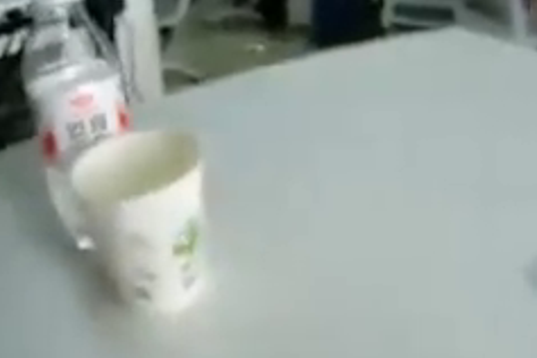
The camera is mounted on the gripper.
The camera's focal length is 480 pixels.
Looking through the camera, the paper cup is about 256 mm away.
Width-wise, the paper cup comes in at 58 mm.
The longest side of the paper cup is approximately 94 mm.
